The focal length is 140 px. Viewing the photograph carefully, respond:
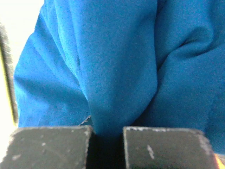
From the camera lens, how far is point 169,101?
101 mm

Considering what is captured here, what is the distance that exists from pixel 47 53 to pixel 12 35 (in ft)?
0.585

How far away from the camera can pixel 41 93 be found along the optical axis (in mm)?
184

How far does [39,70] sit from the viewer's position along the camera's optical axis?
19.6 cm

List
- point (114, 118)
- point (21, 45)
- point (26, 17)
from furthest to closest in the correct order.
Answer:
point (21, 45) → point (26, 17) → point (114, 118)

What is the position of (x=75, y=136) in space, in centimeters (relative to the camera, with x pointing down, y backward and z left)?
(1.2, -3.2, 0.9)

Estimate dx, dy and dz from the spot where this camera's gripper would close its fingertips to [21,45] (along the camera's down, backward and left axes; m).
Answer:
(-0.103, -0.153, 0.201)

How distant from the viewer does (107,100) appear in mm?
80

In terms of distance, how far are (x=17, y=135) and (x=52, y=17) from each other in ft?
0.613

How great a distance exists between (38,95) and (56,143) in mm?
176

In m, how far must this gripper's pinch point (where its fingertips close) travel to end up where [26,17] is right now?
0.252

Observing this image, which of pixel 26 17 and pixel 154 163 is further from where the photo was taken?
pixel 26 17

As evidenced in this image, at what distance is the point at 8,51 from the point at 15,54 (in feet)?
0.068

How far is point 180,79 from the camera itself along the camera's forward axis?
0.332 feet

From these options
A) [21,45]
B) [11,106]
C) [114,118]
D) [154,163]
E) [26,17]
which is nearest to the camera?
[154,163]

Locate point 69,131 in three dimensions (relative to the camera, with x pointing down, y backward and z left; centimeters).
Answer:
(1.1, -3.3, 1.0)

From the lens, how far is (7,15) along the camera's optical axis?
0.913ft

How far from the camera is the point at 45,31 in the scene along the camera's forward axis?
199 mm

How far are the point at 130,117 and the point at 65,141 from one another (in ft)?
0.188

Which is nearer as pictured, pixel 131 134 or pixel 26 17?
pixel 131 134

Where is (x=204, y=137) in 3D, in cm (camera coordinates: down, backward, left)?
(1.3, -3.2, -2.2)

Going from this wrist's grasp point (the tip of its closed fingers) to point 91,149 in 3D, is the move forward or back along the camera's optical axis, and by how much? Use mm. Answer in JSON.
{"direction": "back", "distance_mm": 108}

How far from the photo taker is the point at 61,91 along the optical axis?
0.574 ft

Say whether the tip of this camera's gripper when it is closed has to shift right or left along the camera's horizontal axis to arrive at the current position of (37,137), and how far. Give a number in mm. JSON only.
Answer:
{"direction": "left", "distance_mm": 16}

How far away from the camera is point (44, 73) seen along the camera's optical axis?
192 mm

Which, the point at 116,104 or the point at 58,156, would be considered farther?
the point at 116,104
